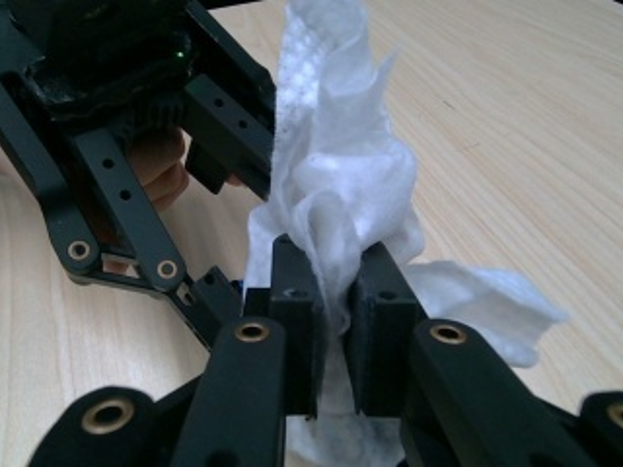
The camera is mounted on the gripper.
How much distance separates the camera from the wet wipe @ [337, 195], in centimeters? I'd estimate 8.6 centimeters.
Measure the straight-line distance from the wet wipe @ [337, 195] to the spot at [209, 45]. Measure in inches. approx 3.5 inches
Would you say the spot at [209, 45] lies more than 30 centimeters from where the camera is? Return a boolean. False
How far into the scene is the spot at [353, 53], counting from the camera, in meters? That's 0.093 meters.
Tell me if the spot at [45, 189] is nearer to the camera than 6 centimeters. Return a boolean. False
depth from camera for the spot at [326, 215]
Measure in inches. Looks like 3.4 inches.
